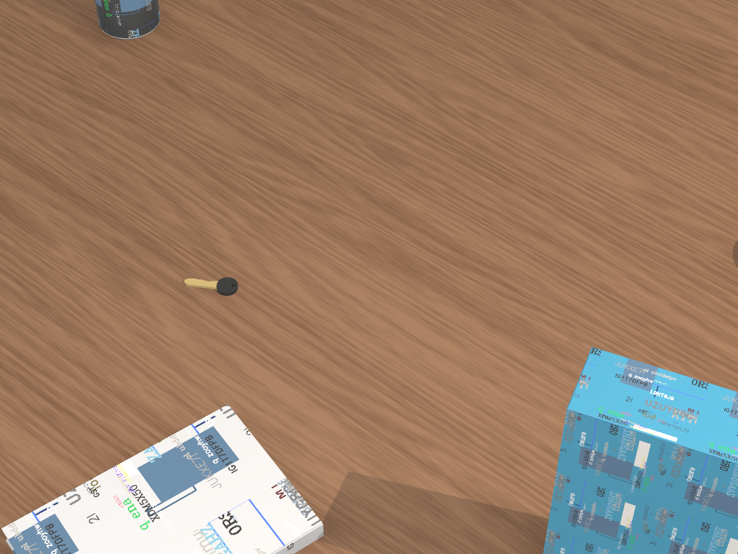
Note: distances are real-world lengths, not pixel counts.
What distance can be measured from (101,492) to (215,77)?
52.3 centimetres

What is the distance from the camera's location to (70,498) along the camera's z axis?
1134mm

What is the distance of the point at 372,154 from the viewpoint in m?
1.417

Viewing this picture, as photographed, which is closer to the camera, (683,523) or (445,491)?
(683,523)

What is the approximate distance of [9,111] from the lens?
1.462 m

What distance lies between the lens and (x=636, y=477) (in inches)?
37.88

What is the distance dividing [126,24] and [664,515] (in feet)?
2.709

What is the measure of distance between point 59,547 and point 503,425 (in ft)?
1.222

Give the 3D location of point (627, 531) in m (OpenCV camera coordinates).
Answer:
(0.182, 0.179, 1.011)

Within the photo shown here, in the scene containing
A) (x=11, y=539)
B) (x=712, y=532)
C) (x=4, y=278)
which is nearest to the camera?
(x=712, y=532)

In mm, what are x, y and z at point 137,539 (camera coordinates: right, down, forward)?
(-179, 202, 1108)

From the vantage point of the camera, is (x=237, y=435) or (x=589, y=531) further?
(x=237, y=435)

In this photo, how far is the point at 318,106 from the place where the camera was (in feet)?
4.805

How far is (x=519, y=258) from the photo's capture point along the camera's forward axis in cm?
132.4

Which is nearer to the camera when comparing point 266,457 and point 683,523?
point 683,523

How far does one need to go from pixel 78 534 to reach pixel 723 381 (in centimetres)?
55.2

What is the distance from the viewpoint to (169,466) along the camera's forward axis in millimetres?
1153

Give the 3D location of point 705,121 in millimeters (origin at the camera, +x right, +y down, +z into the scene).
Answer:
(338, -156, 1446)

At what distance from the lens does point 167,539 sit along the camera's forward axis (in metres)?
1.108

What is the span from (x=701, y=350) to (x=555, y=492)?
300 millimetres

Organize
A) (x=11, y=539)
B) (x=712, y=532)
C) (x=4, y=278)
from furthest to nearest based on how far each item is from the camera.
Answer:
1. (x=4, y=278)
2. (x=11, y=539)
3. (x=712, y=532)

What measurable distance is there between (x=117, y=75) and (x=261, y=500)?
562mm

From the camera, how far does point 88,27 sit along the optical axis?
1.552 m
